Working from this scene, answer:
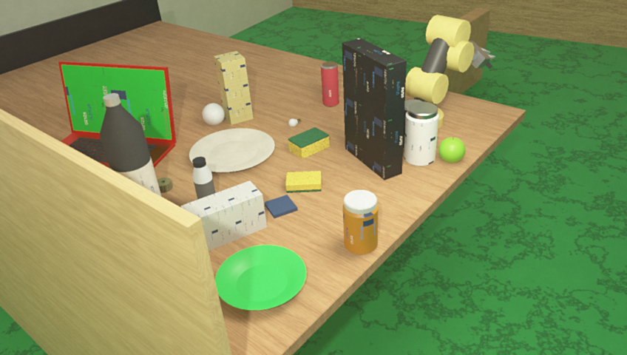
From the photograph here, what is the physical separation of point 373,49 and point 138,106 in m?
0.699

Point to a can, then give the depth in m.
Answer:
(330, 83), 1.617 m

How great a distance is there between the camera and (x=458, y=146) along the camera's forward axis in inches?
51.94

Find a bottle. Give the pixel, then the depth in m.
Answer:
(126, 145), 1.088 m

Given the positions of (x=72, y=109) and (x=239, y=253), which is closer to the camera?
(x=239, y=253)

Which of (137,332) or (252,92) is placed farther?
(252,92)

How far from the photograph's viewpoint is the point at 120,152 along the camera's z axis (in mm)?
1092

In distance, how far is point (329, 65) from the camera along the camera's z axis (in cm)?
160.2

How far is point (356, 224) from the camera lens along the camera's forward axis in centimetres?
103.8

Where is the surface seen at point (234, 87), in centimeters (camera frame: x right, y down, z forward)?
(-23.4, -26.5, 154.8)

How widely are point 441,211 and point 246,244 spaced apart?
135.9 cm

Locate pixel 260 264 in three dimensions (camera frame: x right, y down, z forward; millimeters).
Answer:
(-108, 178, 1076)

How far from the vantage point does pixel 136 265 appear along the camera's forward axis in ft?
2.580

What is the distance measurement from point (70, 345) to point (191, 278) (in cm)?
97.6

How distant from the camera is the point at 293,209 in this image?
122.0cm

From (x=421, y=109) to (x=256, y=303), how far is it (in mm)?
630

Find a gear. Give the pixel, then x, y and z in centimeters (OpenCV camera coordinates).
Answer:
(165, 184), at (-37.1, 1.8, 131.4)

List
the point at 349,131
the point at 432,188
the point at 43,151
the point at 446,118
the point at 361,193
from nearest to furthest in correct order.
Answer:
the point at 43,151 < the point at 361,193 < the point at 432,188 < the point at 349,131 < the point at 446,118

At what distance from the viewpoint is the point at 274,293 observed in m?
1.007

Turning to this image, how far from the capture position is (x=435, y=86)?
142.5 cm

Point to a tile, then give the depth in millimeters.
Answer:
(280, 206), 1227 millimeters
